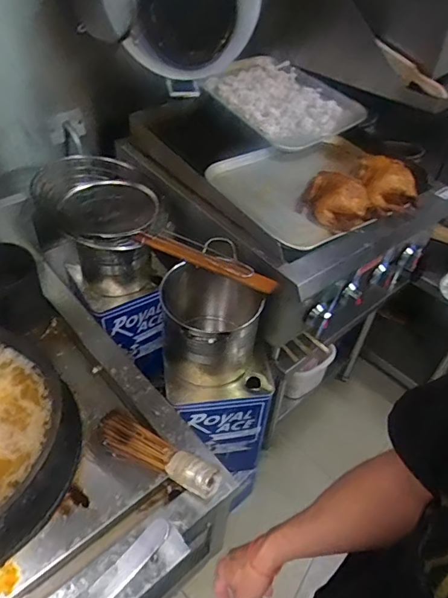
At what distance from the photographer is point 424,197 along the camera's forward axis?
3.824 feet

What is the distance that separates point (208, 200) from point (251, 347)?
0.372 metres

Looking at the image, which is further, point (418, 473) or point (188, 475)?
point (188, 475)

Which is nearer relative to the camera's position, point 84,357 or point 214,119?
point 84,357

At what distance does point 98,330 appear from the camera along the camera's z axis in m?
0.982

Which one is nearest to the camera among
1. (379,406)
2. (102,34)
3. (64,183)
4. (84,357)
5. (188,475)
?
(188,475)

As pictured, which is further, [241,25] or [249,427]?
[241,25]

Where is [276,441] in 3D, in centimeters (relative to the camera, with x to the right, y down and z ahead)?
(19.8, 54.2, 173.0)

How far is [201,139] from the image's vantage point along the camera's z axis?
1344 mm

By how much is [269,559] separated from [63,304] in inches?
27.78

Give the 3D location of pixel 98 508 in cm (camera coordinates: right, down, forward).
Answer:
(-21.2, 35.6, 77.2)

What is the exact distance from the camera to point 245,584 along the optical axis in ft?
2.027

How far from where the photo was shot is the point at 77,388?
36.27 inches

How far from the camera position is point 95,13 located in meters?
1.095

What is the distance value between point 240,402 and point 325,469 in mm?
864

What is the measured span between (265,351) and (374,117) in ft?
2.850

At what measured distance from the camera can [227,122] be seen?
1.283m

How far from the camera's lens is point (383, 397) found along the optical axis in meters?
1.871

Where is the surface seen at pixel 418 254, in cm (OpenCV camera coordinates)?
(55.9, -12.7, 130.8)

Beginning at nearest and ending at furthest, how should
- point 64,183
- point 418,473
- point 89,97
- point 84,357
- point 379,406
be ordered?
point 418,473 < point 84,357 < point 64,183 < point 89,97 < point 379,406

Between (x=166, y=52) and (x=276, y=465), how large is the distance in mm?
1410

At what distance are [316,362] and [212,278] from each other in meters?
0.703

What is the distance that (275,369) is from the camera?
1.196 meters
